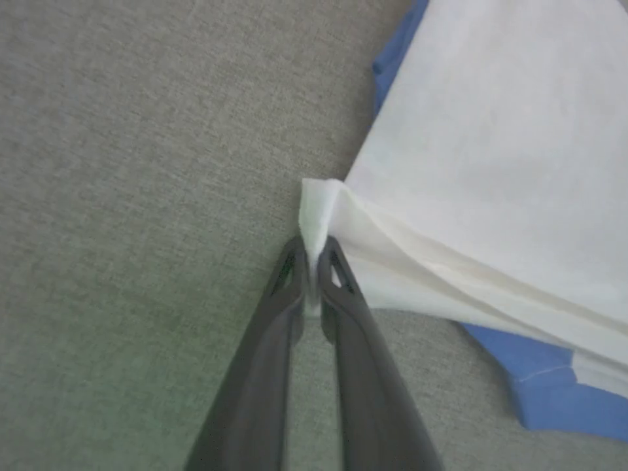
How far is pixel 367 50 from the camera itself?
130mm

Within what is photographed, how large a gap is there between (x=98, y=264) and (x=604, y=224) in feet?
0.726

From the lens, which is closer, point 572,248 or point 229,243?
point 229,243

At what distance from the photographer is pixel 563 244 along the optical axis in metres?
0.154

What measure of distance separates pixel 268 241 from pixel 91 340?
0.217ft

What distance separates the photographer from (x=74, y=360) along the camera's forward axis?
99 mm

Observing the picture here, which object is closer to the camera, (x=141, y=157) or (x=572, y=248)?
(x=141, y=157)

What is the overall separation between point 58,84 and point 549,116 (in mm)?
200

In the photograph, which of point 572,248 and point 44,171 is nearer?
point 44,171

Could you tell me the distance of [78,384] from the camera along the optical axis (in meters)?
0.099

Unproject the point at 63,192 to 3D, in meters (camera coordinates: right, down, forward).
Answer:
(-0.081, -0.014, 0.098)

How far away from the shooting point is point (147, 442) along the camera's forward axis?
0.105 metres

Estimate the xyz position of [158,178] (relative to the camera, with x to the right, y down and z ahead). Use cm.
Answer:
(-5.3, -2.0, 10.7)

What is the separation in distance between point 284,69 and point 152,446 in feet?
0.462

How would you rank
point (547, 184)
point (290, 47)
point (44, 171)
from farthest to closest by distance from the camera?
point (547, 184), point (290, 47), point (44, 171)

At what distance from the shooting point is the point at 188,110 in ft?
0.357

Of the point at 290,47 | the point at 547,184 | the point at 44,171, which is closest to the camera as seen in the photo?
the point at 44,171

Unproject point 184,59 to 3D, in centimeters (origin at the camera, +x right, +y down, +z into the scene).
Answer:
(-4.6, -6.2, 10.8)

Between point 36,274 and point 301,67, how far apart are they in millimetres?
115

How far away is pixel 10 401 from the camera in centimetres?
9.3

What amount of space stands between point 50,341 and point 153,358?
0.032 metres

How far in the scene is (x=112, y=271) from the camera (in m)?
0.103

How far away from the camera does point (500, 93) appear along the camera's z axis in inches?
5.49
